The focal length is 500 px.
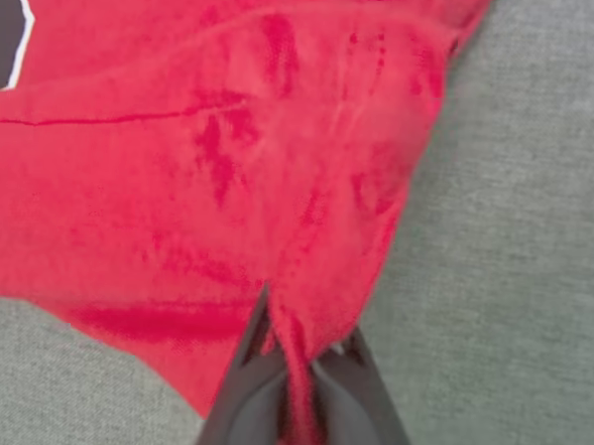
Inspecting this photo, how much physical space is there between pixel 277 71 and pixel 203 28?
28 mm

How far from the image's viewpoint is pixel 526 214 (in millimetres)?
126

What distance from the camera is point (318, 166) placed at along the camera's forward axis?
5.14 inches

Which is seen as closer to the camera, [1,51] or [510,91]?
[510,91]

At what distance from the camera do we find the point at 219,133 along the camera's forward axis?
0.14 meters

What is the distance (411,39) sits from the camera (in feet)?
0.43

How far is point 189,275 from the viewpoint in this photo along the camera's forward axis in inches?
5.56

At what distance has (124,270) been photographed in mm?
146

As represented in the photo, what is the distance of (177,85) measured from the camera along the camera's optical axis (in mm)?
145

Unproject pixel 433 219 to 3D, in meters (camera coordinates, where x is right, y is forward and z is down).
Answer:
(0.036, 0.130, -0.001)

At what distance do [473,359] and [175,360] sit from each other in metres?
0.08

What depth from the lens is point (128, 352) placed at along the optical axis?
5.81 inches

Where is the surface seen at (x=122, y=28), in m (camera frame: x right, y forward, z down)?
(-0.053, 0.154, -0.059)

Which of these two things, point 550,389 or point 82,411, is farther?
point 82,411

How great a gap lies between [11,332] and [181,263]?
0.07m

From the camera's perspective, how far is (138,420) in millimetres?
147

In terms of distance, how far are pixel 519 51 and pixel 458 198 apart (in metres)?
0.04

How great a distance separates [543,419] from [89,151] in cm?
14.7

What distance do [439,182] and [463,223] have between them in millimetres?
12

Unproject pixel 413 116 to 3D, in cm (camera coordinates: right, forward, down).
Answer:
(3.0, 12.8, -2.7)

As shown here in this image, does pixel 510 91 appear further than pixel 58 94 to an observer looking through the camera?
No
